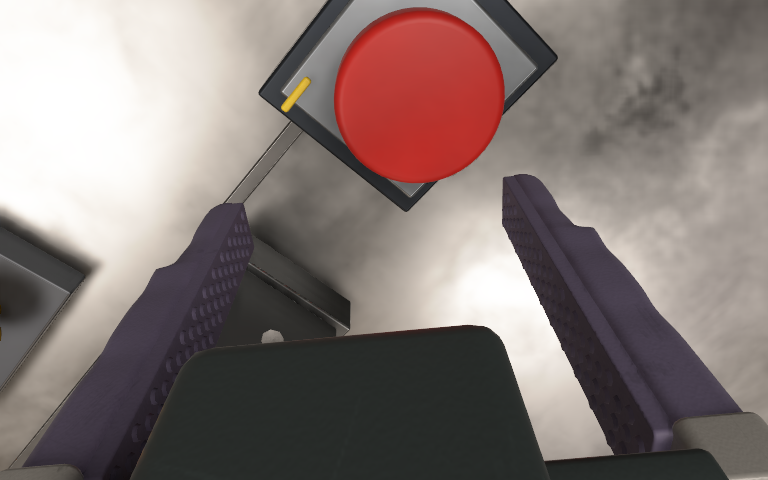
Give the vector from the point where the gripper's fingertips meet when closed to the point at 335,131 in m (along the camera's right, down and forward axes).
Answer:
(-0.021, -0.045, 0.089)

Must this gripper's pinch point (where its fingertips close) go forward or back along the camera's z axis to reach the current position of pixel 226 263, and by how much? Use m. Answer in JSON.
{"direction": "back", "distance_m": 0.025}

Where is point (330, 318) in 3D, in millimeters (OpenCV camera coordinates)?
(-36, 52, 351)

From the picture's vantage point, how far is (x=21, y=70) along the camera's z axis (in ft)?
0.979

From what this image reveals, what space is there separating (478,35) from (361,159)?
6.5 cm

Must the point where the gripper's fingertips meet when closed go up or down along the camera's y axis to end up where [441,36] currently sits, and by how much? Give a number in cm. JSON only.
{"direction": "up", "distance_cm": 6.6}

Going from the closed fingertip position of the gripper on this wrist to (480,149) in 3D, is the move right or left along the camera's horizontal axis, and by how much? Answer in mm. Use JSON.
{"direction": "right", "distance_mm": 42}

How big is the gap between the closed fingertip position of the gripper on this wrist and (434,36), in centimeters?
7.4

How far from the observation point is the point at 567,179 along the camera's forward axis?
34.7 cm

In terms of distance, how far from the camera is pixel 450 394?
0.043 metres

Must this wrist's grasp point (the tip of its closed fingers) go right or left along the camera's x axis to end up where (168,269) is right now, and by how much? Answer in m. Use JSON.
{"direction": "left", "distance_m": 0.051}

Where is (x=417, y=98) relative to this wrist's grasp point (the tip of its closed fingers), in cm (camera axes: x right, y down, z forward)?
(1.6, -4.6, 3.5)

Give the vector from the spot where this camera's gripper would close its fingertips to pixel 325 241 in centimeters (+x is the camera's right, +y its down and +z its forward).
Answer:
(-3.7, 1.0, 19.2)

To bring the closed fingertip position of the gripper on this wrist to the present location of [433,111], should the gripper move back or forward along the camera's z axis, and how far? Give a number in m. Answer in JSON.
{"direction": "forward", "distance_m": 0.038}

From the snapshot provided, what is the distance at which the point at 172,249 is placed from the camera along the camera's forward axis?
358 millimetres

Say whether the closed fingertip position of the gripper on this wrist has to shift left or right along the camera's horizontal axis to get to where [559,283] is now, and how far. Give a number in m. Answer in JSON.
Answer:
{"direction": "right", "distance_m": 0.041}

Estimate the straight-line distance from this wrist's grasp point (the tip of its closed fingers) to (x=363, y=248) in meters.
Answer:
0.197

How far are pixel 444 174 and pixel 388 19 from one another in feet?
0.212

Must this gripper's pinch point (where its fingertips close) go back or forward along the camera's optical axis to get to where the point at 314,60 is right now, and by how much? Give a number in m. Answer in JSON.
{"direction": "forward", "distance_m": 0.073}

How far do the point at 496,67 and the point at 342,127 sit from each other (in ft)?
0.208
